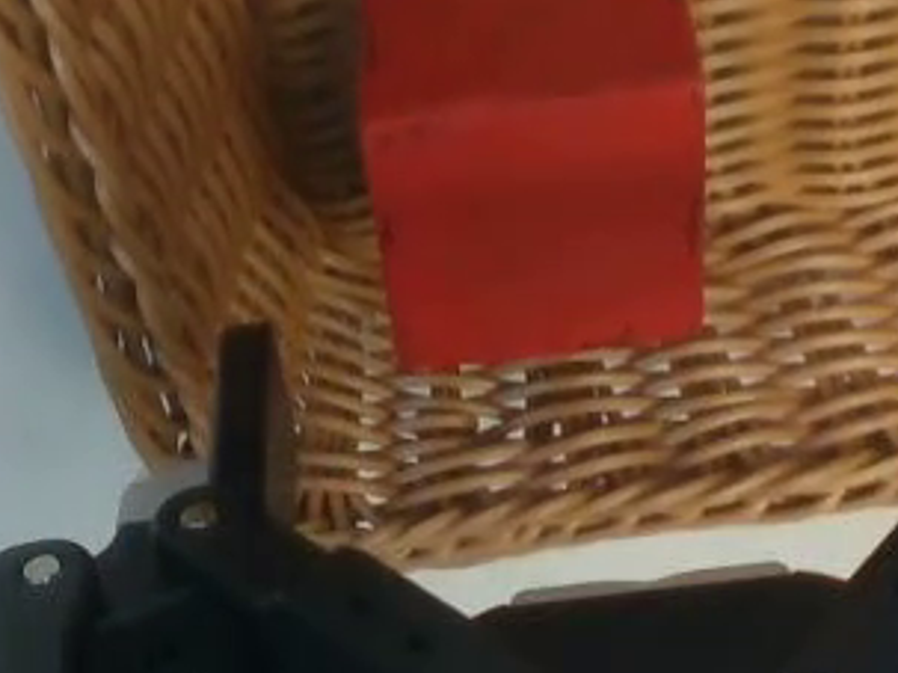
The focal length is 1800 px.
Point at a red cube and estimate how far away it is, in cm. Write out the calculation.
Position in the image: (529, 134)
Endpoints: (362, 166), (703, 123)
Apparent span = sqrt((703 - 362)**2 + (166 - 123)**2) = 344 px
True span ~ 5.0 cm
Depth = focal length * true span / apparent span = 1800 * 5.0 / 344 = 26.2 cm
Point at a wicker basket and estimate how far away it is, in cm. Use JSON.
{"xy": [90, 149], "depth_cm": 26.1}
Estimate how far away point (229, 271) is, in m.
0.313
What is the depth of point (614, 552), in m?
0.436
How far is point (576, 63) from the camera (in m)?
0.264
